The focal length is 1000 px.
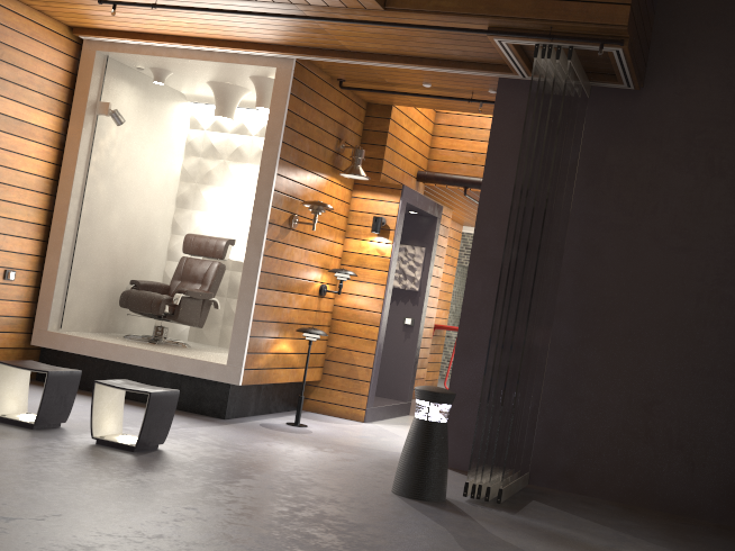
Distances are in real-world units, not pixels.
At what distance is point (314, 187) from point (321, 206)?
0.57 metres

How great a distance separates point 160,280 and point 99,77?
2.27m

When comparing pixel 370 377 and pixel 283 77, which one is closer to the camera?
pixel 283 77

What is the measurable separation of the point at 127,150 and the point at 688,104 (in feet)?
16.7

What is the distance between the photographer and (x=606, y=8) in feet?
19.9

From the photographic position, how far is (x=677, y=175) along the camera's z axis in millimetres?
7195

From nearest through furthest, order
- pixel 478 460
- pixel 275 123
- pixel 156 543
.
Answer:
pixel 156 543 < pixel 478 460 < pixel 275 123

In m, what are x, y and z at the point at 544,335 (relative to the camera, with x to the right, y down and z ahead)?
(1.25, 0.42, 6.94)

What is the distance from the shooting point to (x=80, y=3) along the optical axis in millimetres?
7862

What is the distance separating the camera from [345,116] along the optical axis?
932 cm

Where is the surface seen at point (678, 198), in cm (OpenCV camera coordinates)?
(228, -57, 718)

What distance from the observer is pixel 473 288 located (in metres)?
7.65

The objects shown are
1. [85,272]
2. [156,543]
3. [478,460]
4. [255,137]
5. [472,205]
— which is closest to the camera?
[156,543]

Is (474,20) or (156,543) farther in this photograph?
(474,20)

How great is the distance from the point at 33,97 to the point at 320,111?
238 cm

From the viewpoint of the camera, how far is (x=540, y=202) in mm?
6486

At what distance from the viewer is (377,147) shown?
9.70m

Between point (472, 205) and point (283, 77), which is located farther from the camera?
point (472, 205)

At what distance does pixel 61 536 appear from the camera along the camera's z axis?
13.8 feet

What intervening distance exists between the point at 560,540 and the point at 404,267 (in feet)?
18.1

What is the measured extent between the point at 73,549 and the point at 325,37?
15.1 feet

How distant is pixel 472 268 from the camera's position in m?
7.66

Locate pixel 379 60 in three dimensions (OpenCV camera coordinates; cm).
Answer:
(9, -167, 773)
